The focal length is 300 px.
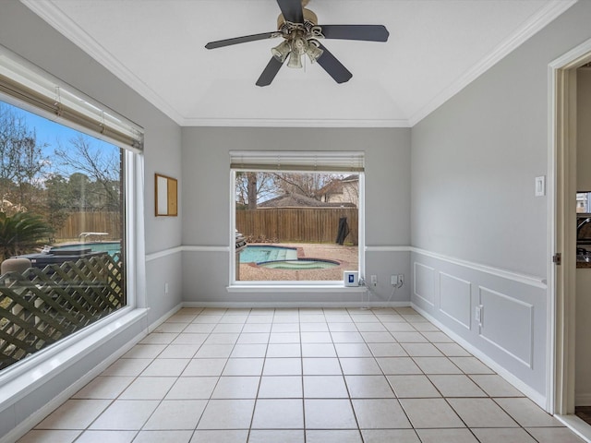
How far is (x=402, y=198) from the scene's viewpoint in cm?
399

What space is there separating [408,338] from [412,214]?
1.62 meters

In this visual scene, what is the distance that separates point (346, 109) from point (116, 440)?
3.69 metres

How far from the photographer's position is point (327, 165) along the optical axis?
157 inches

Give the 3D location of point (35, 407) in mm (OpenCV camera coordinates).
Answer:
(-1531, 1096, 1771)

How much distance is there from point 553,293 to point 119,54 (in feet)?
11.5

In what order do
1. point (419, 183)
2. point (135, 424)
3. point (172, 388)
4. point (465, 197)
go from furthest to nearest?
point (419, 183)
point (465, 197)
point (172, 388)
point (135, 424)

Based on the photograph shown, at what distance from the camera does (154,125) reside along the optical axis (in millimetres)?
3195

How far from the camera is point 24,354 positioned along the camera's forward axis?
184 cm

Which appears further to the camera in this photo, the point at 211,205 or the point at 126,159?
the point at 211,205

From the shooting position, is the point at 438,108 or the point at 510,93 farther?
the point at 438,108

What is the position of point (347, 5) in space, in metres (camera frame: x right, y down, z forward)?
(0.38, -1.58, 2.20)

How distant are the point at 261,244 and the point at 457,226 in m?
2.42

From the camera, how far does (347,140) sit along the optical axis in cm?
394

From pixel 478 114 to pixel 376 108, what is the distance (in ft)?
4.49

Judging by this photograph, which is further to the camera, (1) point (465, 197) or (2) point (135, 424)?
(1) point (465, 197)

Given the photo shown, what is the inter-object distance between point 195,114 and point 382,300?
11.2ft

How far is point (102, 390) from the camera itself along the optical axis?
211 cm

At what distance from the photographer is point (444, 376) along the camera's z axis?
230cm

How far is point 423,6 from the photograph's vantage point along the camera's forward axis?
7.20 ft

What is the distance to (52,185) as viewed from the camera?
2.02 m

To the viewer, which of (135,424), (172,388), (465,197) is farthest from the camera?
(465,197)

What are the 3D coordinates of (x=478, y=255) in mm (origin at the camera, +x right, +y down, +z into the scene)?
(1571, 289, 2578)
